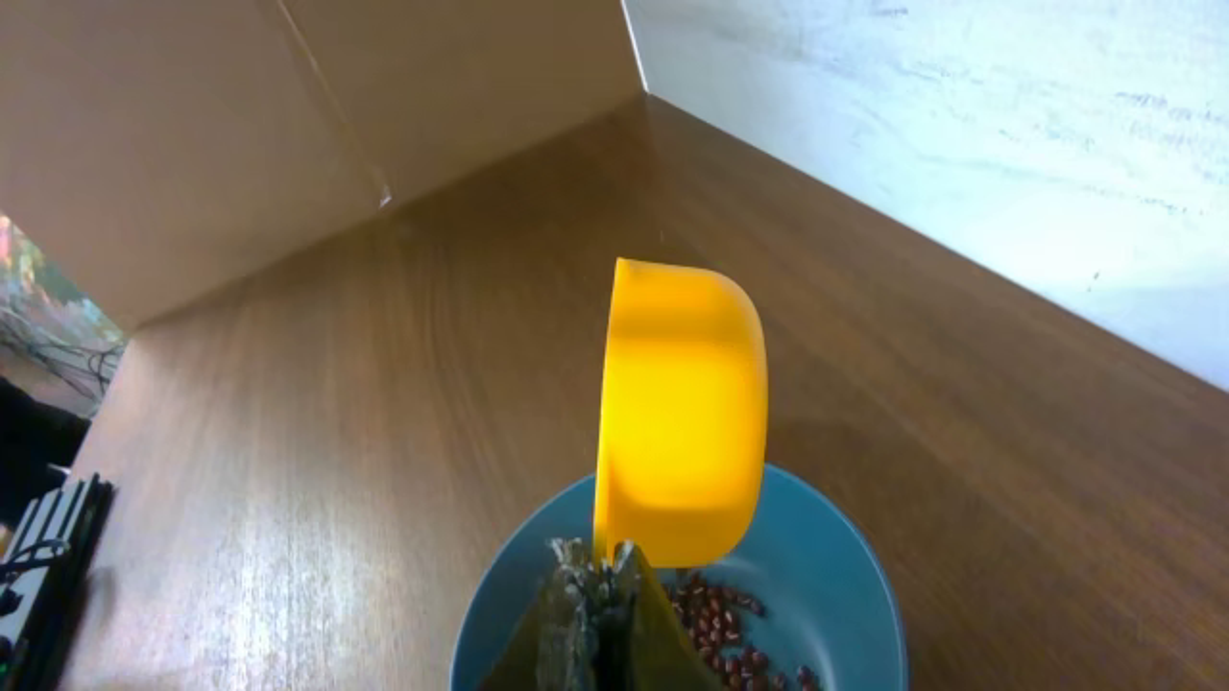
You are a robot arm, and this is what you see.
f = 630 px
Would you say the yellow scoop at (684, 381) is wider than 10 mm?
Yes

